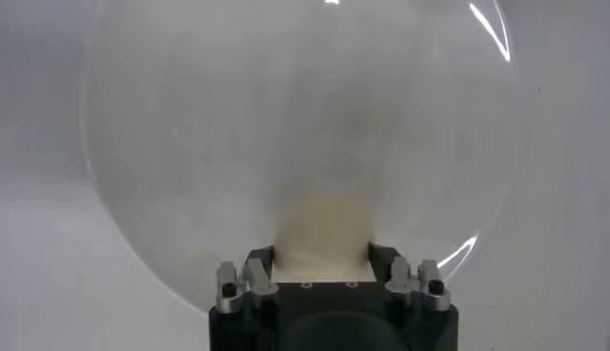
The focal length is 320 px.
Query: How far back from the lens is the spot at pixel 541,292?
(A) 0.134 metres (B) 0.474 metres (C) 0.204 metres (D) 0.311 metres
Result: (D)
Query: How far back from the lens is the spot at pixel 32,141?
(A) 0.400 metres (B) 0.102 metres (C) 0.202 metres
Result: (C)
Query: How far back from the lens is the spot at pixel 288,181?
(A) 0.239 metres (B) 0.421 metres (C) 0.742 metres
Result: (A)
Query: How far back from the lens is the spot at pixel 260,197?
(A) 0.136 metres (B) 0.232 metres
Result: (B)
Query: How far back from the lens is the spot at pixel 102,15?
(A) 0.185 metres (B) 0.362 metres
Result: (A)
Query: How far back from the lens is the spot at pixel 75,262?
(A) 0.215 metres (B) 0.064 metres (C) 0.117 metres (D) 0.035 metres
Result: (A)
